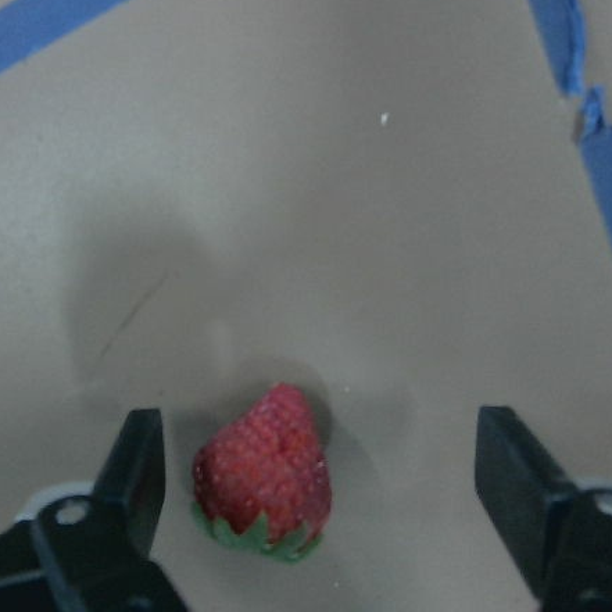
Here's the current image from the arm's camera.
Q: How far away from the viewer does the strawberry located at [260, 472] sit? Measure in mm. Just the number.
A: 138
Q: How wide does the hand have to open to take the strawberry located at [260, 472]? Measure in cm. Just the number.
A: 3.0
